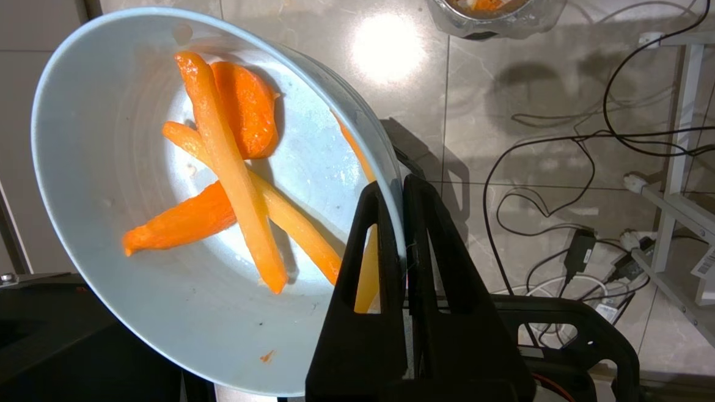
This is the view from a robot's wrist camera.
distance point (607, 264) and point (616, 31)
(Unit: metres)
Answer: ~0.605 metres.
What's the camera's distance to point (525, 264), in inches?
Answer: ~44.1 inches.
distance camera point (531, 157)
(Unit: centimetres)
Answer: ~101.7 centimetres.
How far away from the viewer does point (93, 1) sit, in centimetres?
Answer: ~113.9 centimetres.
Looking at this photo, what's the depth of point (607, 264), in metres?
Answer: ~1.072 metres.
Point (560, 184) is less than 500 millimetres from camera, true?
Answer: No.
